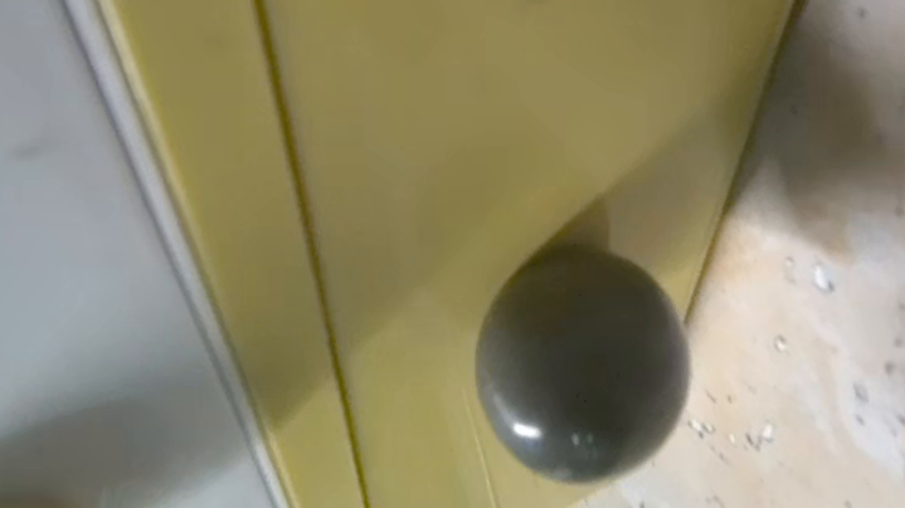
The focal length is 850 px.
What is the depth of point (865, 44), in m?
0.101
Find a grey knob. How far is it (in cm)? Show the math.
Pixel: (580, 350)
Edge pixels: (476, 364), (689, 364)
Size in the image = 689 - 476 = 213 px
Real size ≈ 2.8 cm
Distance = focal length * real size / size in the image = 850 * 2.8 / 213 = 11.2 cm
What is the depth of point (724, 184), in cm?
12.6
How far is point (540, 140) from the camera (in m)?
0.096
